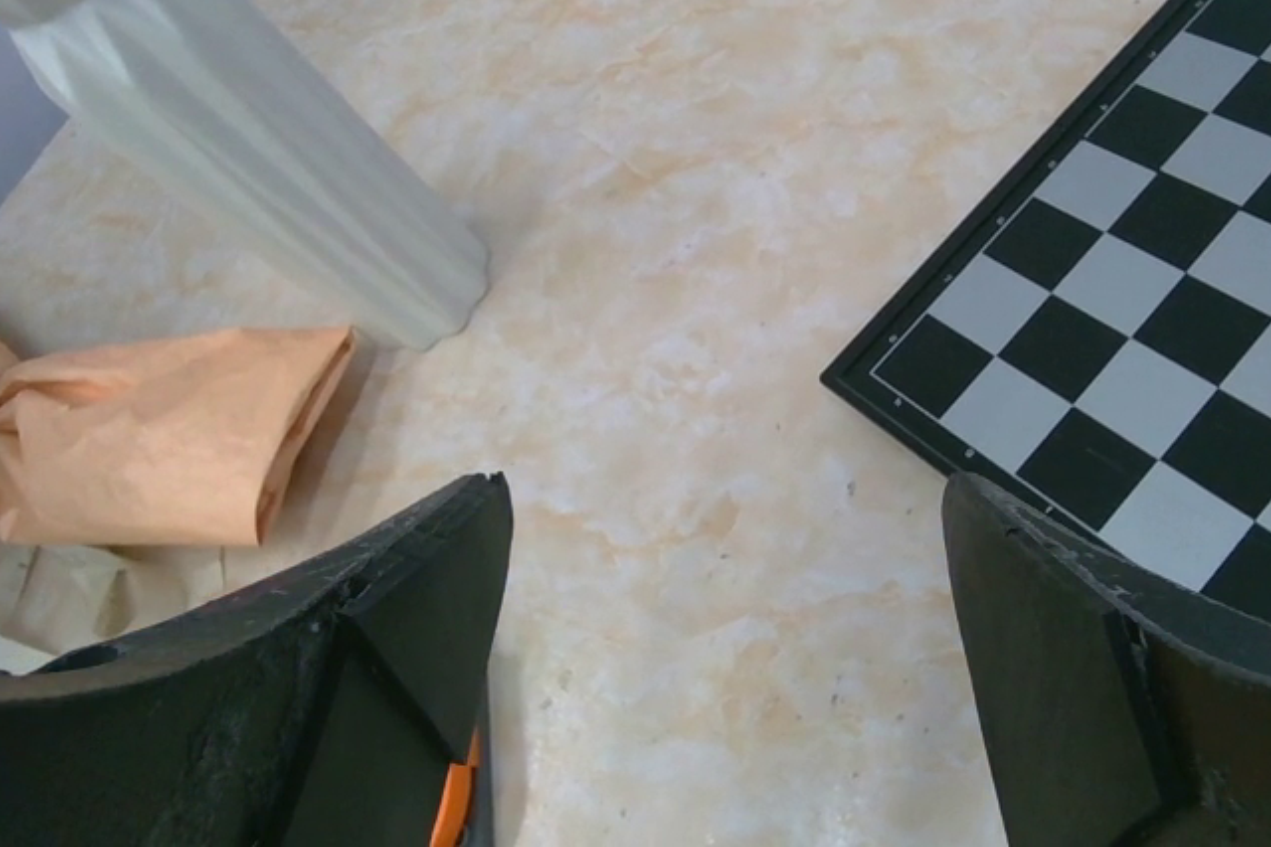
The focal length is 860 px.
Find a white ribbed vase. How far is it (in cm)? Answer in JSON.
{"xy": [148, 42], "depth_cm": 30.1}
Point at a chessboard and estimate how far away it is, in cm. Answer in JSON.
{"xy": [1230, 338], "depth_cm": 31.7}
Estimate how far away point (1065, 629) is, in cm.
9.5
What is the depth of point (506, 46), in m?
0.567
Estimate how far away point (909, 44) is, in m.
0.459
